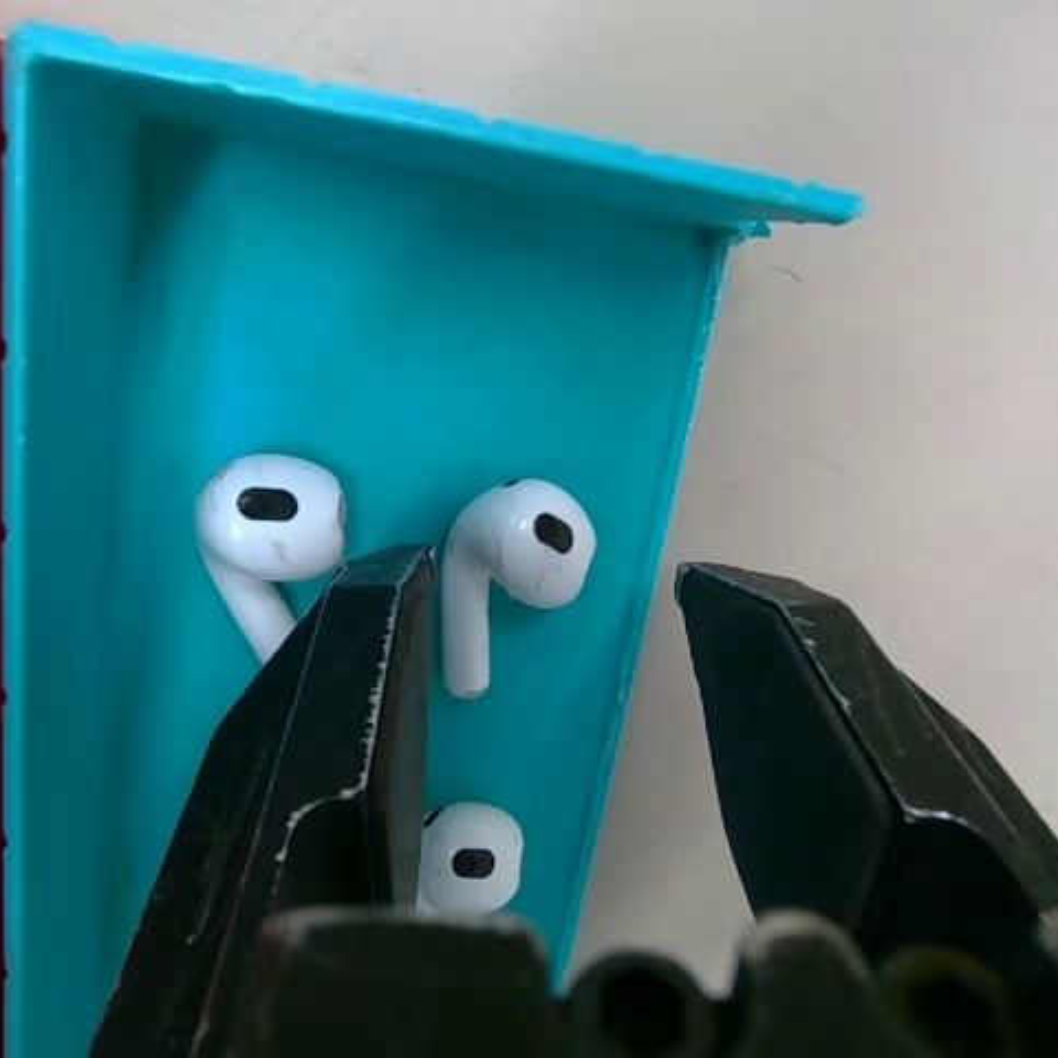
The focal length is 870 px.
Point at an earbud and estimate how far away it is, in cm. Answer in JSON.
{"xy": [525, 538], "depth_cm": 10.1}
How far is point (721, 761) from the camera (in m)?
0.094
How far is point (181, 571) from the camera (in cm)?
10.8
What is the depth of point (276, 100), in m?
0.070
